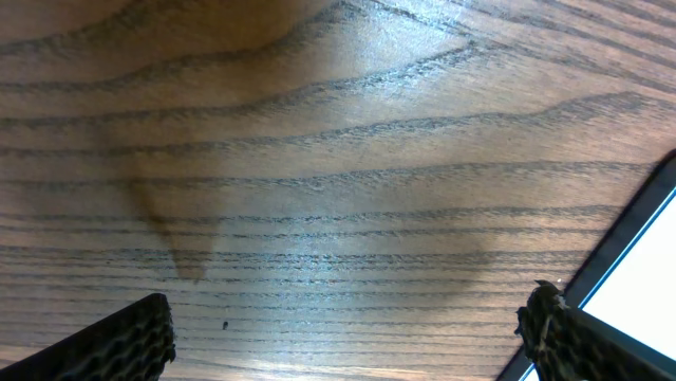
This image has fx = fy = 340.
The left-right offset of the phone at (620, 286) with respect to the end effector is 4.1 in right.
Along where the gripper points, the separation between its tips and the phone at (620, 286) is 1.0 in.
